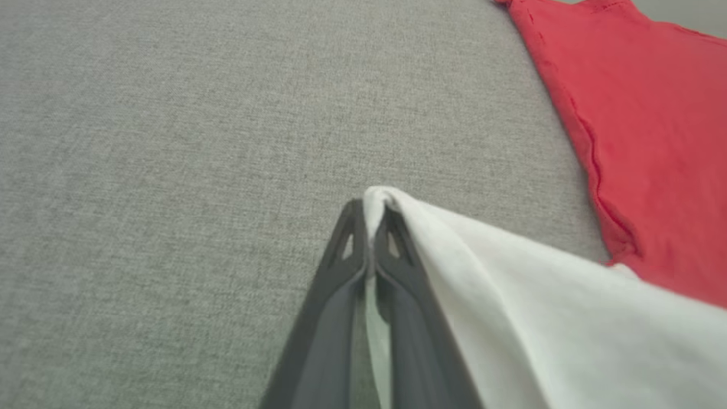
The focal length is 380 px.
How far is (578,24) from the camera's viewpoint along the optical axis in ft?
0.871

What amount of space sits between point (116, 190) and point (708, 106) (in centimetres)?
30.6

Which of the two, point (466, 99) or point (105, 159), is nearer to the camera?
point (105, 159)

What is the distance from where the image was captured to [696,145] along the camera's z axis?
18.5cm

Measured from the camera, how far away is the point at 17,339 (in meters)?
0.103

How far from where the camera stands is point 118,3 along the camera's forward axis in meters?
0.219

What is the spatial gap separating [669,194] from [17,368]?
0.790ft

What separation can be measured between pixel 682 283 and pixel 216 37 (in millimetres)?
240

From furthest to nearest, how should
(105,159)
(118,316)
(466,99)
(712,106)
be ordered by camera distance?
1. (712,106)
2. (466,99)
3. (105,159)
4. (118,316)

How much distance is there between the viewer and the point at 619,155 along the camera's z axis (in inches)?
6.71

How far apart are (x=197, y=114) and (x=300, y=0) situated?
0.423 feet

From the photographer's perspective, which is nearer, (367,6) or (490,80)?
(490,80)

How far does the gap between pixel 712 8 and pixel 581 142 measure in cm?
55.0

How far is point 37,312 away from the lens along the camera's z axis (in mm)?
107

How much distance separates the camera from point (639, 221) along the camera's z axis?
0.473 feet

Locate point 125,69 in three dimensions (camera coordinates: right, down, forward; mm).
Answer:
(-118, -67, 177)

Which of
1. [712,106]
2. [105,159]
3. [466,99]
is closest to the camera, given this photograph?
[105,159]

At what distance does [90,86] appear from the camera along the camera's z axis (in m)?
0.168

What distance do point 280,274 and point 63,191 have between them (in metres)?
0.088

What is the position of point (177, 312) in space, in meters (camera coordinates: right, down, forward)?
(-0.057, 0.033, 0.113)

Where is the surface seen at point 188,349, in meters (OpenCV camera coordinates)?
(-0.051, 0.042, 0.108)

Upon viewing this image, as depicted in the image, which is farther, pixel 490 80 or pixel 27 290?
pixel 490 80

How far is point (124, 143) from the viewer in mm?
148
